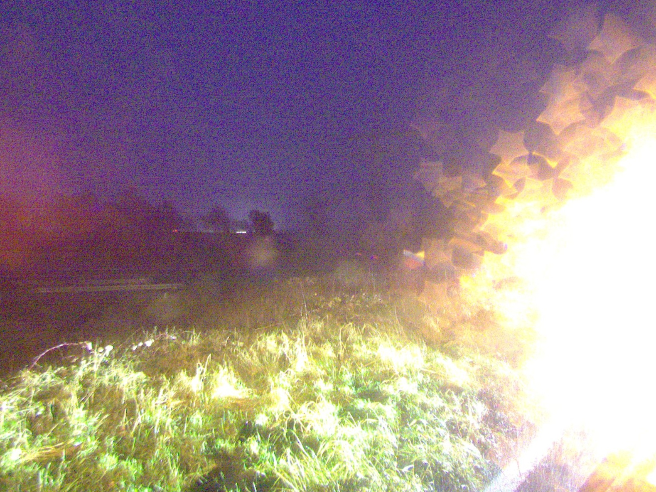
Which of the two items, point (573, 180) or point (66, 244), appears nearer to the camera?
point (573, 180)

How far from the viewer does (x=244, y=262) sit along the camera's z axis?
221ft

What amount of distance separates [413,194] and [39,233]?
3462 inches

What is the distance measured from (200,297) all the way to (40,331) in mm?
9470

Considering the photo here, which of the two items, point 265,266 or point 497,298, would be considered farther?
point 265,266

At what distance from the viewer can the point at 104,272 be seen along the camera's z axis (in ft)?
170

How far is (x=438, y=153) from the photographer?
7.55 ft

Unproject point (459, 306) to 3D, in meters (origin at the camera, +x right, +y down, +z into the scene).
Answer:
(2.41, 1.08, 7.83)

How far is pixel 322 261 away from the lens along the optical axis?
68728 millimetres

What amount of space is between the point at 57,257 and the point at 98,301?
53.6 metres

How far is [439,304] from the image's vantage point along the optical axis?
9010 millimetres

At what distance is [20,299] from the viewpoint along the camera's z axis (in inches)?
955

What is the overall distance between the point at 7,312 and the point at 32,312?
1.58 m

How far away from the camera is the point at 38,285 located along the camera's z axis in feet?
103

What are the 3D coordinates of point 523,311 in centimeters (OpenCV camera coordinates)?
(354, 115, 780)

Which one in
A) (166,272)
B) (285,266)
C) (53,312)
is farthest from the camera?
(285,266)

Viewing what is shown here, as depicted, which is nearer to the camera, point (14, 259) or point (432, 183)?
point (432, 183)

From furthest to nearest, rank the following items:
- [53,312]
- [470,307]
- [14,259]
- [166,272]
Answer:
[14,259] → [166,272] → [53,312] → [470,307]

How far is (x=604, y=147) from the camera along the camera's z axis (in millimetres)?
28417

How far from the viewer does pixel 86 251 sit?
7407 cm

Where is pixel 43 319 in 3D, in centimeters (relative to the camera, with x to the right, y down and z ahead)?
(-1669, 414, 2308)

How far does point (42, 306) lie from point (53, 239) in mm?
57945

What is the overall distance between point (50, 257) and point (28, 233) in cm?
816
